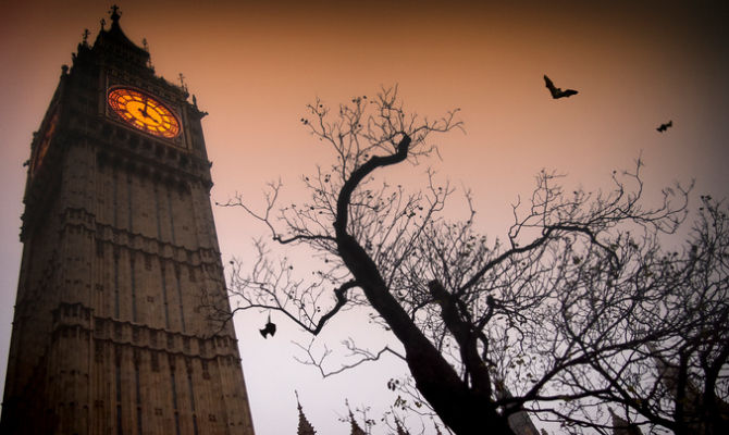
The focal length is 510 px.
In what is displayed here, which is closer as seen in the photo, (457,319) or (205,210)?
(457,319)

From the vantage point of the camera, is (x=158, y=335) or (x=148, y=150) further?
(x=148, y=150)

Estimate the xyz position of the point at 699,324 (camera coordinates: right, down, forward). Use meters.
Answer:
(4.27, 1.37, 6.45)

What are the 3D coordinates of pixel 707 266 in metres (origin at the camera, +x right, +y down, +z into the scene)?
(4.85, 0.70, 7.14)

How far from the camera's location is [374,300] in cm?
699

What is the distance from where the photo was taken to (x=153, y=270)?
1241 inches

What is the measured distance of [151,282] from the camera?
30.7 m

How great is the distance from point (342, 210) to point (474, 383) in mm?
3049

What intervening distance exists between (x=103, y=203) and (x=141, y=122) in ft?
32.5

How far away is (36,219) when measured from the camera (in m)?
38.8

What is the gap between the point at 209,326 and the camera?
30.4 meters

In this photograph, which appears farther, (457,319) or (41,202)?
(41,202)

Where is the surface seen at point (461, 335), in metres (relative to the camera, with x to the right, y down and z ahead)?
(1.34, 1.63, 6.97)

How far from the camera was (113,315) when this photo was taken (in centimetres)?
2719

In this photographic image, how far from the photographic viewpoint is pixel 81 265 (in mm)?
27828

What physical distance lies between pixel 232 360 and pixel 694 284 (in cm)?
2618

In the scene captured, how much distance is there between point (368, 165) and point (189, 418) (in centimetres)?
2262

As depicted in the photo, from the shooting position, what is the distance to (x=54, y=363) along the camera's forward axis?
23.9m

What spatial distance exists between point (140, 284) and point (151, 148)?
528 inches

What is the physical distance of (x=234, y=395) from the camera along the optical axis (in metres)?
27.5

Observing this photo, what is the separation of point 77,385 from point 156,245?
11890 millimetres

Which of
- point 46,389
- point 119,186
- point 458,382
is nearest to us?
point 458,382

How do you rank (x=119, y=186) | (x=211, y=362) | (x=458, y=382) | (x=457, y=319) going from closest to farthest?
(x=458, y=382)
(x=457, y=319)
(x=211, y=362)
(x=119, y=186)
